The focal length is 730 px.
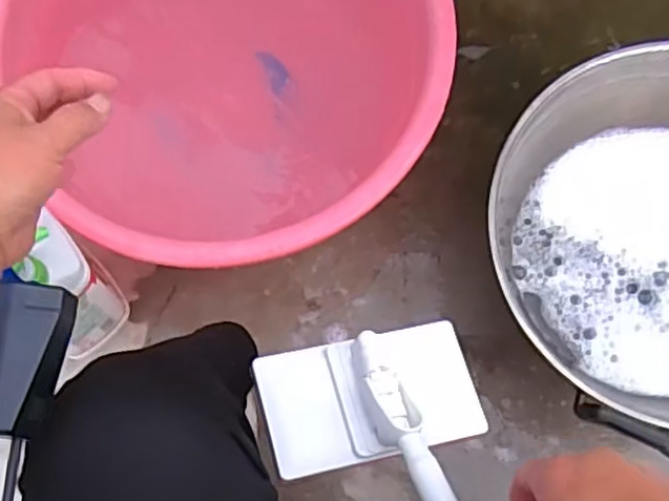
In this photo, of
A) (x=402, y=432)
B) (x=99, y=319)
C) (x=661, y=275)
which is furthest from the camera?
(x=661, y=275)

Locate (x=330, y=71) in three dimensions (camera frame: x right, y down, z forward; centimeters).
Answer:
(-0.7, -19.2, 81.8)

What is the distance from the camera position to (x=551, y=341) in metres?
0.751

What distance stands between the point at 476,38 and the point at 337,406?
0.533 m

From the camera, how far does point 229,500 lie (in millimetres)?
360

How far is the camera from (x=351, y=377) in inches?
20.30

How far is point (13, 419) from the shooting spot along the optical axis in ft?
0.985

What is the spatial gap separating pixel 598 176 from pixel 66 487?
633 mm

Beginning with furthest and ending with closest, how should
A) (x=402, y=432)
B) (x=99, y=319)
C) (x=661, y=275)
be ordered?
(x=661, y=275) > (x=99, y=319) > (x=402, y=432)

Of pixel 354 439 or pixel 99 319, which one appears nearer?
pixel 354 439

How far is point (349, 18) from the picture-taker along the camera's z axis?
81.1 centimetres

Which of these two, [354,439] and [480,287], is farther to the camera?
[480,287]

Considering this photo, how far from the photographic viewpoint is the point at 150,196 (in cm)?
78.2

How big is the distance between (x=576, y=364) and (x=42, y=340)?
57.3 centimetres

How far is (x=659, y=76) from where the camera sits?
75.6 centimetres

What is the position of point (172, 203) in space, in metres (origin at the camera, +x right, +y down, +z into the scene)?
(-0.178, -0.050, 0.787)

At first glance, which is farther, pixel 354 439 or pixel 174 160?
pixel 174 160

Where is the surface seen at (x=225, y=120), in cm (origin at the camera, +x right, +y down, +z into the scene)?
(-12.3, -14.3, 81.6)

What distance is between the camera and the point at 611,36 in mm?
881

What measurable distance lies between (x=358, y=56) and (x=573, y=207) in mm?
278

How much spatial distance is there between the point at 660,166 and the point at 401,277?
0.288m

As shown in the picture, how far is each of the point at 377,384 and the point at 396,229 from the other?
350 mm

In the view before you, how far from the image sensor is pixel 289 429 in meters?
0.498
